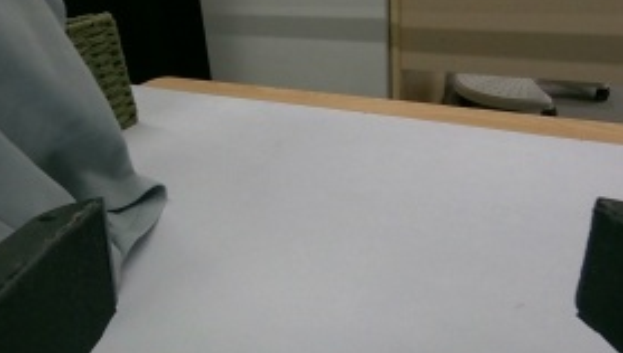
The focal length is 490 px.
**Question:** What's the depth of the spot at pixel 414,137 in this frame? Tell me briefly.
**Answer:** Its depth is about 444 mm.

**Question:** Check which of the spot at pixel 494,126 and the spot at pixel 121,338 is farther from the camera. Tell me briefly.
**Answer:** the spot at pixel 494,126

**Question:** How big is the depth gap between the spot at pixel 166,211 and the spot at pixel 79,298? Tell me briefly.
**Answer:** 297 mm, approximately.

